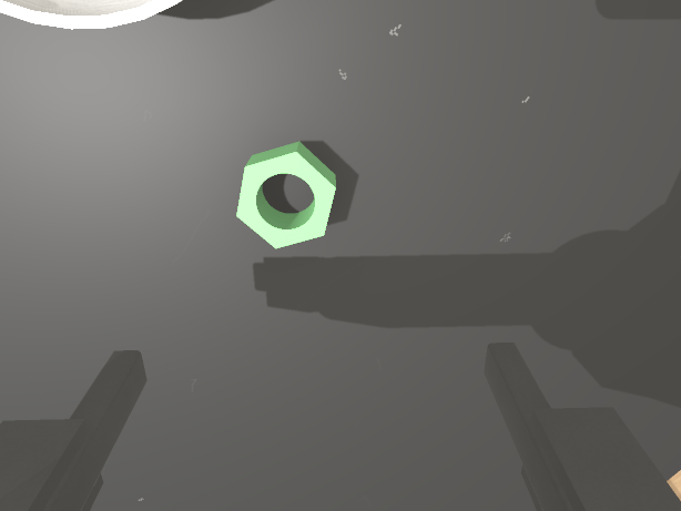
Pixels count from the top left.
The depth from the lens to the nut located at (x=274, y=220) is 18.7 centimeters.
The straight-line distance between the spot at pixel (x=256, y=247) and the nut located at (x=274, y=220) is 2.1 centimeters.
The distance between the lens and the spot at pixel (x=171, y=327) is 21.8 centimeters.
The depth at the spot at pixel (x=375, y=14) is 16.8 centimeters.
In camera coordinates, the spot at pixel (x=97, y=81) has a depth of 17.6 centimeters.
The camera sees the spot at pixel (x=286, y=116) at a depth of 18.2 centimeters.
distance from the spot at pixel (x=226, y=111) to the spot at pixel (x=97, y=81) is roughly 4.5 centimeters
